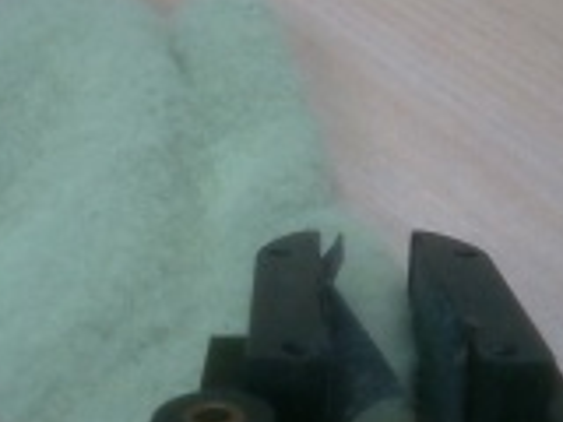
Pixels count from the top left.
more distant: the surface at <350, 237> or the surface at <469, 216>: the surface at <469, 216>
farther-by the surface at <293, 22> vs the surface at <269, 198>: 2.0 inches
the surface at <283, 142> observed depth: 4.5 inches
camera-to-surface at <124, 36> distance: 4.9 inches
